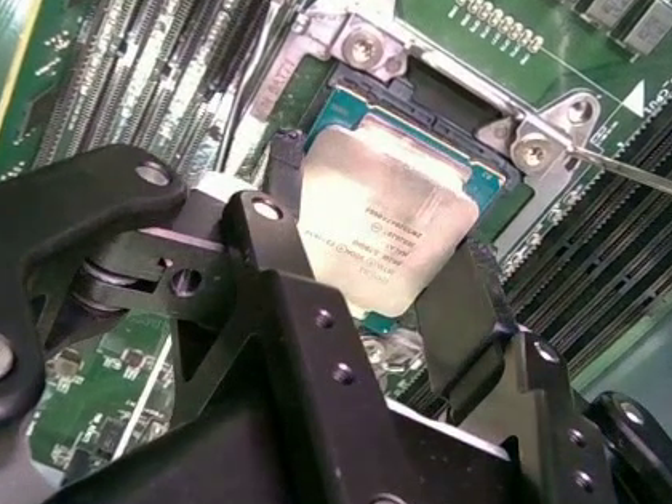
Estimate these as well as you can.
The point at (514,348) appears at a camera distance of 118 mm.
Seen from the camera, the point at (653,125) lies at a depth of 150 mm.
In this image, the depth of the point at (192,205) is roughly 114 mm.
Between the point at (588,304) and the point at (162,69), the nearer to the camera turns out to be the point at (162,69).
In this image, the depth of the point at (173,298) is roughly 106 mm.
